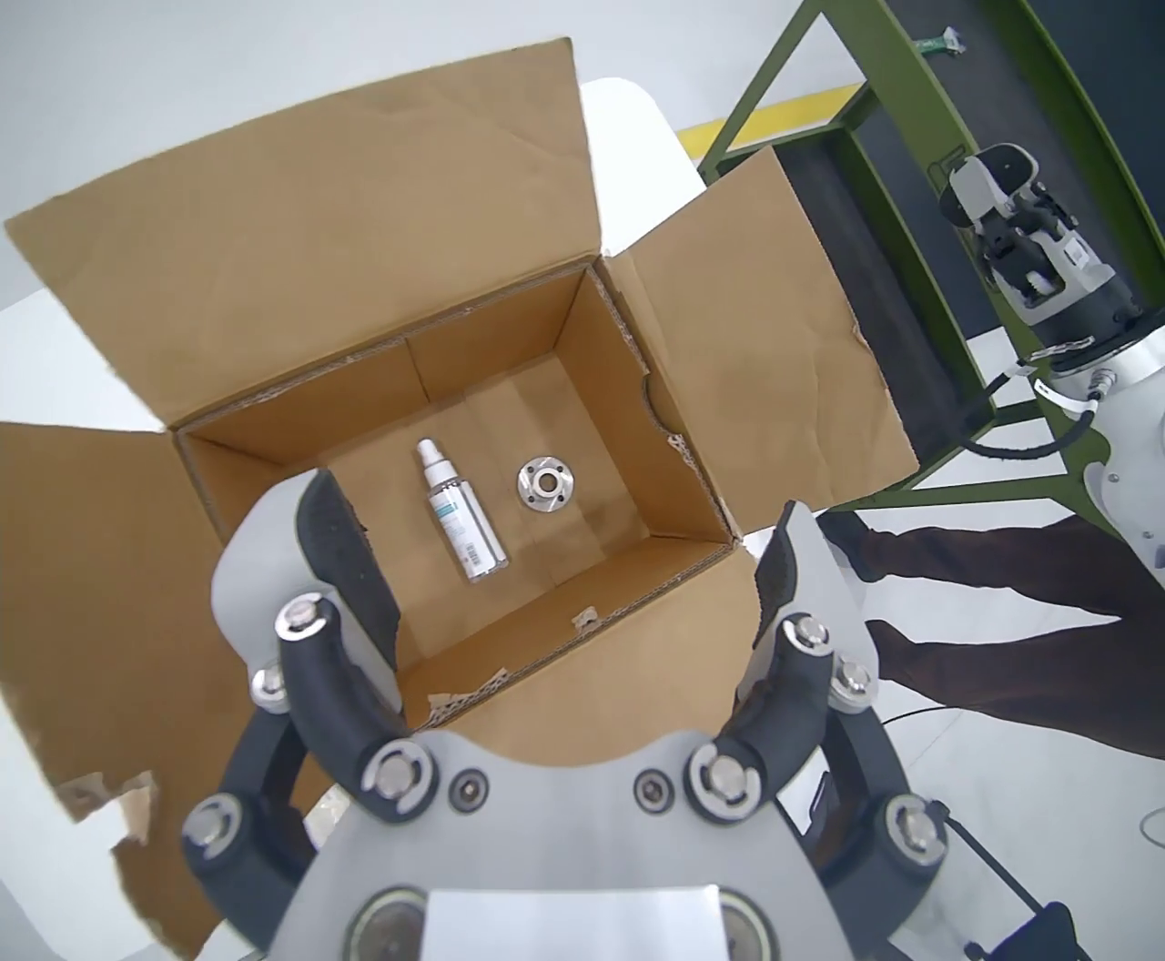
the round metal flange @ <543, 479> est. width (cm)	5
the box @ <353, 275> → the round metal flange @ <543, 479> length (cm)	24
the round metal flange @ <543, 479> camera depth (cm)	42
